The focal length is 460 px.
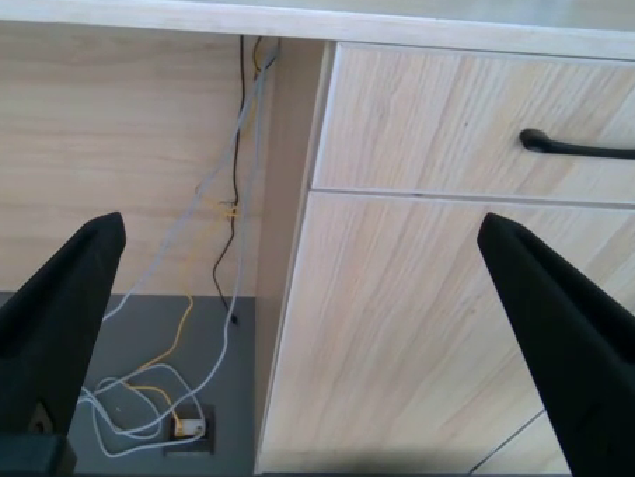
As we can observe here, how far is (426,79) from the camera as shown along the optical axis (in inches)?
13.49

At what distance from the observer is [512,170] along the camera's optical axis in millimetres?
410

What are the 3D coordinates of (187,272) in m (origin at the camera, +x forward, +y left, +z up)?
(1.220, 0.337, -0.093)

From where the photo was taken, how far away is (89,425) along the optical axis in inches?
40.92

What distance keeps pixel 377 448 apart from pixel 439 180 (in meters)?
0.624

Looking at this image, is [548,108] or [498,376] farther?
[498,376]

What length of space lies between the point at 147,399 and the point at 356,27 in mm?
1030

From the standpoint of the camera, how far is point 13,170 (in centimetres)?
95.9

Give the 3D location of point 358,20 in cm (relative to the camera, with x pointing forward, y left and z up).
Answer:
(30.7, -2.5, 13.6)

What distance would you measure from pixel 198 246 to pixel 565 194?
0.881 meters

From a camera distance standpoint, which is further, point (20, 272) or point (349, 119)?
point (20, 272)

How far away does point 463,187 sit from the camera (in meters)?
0.420

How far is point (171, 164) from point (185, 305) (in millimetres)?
444

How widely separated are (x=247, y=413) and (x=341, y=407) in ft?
1.474

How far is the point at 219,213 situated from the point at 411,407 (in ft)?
1.925

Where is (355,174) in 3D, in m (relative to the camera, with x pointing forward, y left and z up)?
(0.398, -0.031, 0.051)

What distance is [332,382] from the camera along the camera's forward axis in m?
0.671

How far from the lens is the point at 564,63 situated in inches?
13.61

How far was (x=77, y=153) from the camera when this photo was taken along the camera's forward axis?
3.089 feet

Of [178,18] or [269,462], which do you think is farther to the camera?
[269,462]

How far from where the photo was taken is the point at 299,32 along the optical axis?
0.309 meters

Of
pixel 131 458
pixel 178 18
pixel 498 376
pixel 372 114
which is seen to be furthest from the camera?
pixel 131 458

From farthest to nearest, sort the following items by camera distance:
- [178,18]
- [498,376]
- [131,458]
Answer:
1. [131,458]
2. [498,376]
3. [178,18]
